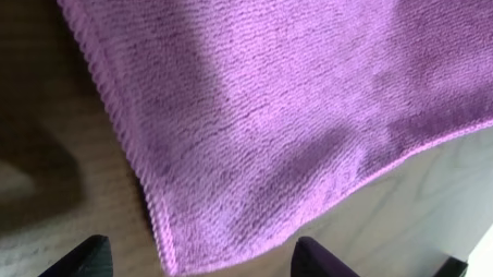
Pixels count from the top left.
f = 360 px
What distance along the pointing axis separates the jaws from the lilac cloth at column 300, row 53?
79 mm
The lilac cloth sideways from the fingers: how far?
right by 44 mm
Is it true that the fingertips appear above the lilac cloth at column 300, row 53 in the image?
no
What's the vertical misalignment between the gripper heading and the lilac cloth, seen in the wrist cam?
up by 35 mm
